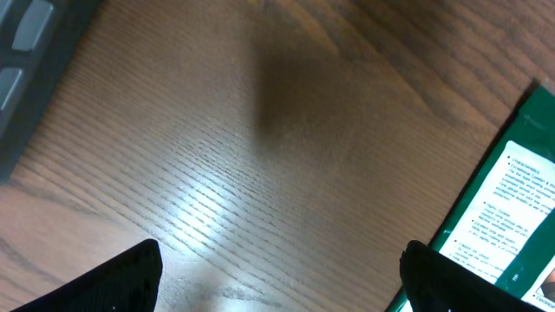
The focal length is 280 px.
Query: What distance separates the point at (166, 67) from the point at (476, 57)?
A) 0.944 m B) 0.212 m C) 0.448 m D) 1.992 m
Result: B)
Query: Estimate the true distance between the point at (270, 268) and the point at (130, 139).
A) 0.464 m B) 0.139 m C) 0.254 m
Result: B)
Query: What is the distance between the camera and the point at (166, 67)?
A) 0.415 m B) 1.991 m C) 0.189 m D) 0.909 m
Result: C)
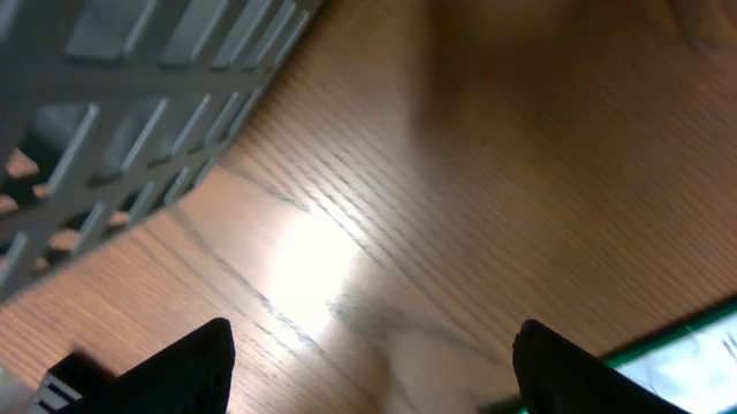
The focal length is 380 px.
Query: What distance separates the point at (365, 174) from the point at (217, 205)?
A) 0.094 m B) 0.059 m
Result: A)
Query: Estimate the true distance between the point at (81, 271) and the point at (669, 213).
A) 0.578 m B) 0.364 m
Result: B)
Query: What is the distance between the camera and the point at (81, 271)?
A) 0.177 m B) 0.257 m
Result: B)
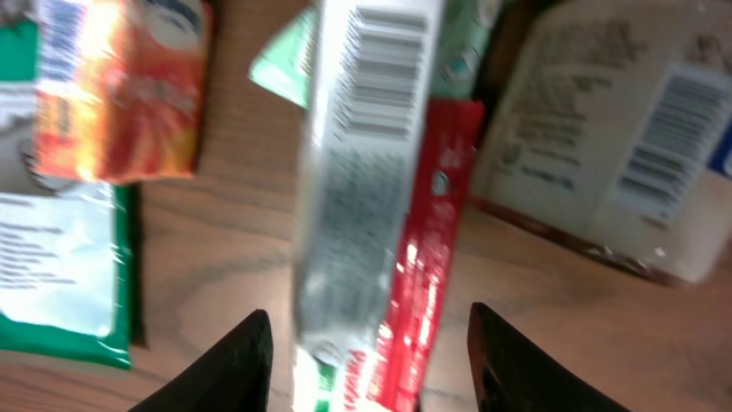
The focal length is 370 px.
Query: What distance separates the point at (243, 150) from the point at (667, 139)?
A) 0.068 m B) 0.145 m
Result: B)
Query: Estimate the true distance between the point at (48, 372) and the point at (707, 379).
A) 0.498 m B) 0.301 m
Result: B)
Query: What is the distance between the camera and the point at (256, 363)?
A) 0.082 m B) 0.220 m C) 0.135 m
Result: A)
